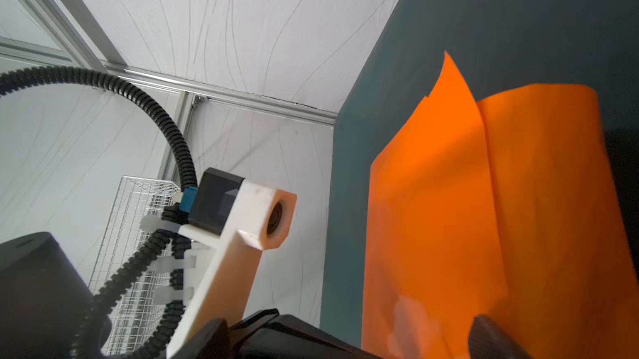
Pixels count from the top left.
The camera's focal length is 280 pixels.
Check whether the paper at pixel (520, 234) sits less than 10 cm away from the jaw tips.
Yep.

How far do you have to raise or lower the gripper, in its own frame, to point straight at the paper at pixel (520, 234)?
Up by 2.5 cm.

